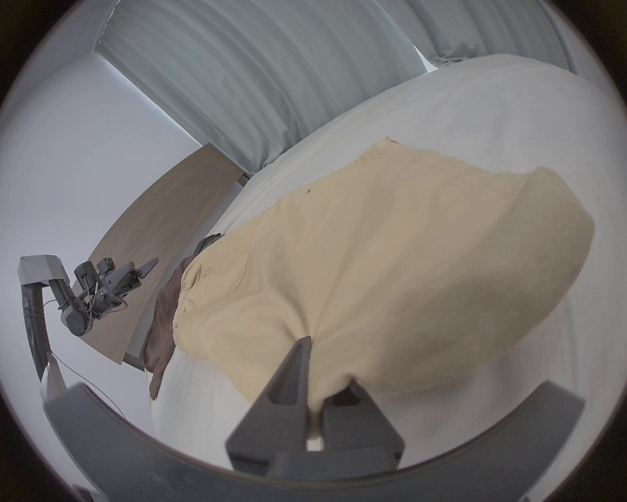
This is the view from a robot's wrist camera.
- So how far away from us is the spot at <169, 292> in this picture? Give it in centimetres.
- 39.6 centimetres
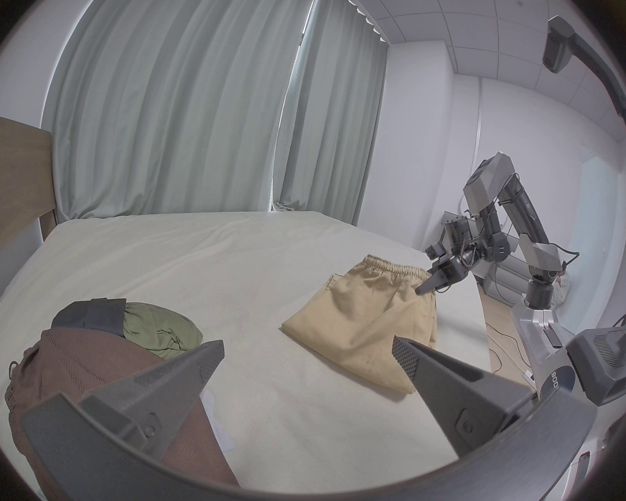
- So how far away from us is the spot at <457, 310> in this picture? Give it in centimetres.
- 48.6 centimetres
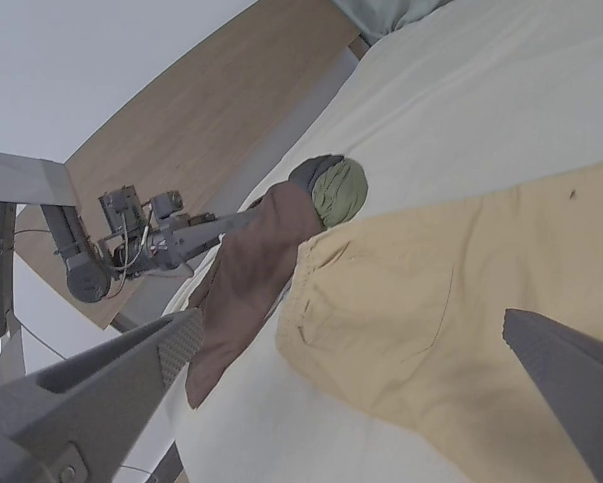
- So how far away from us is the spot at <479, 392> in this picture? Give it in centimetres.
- 20.6 centimetres
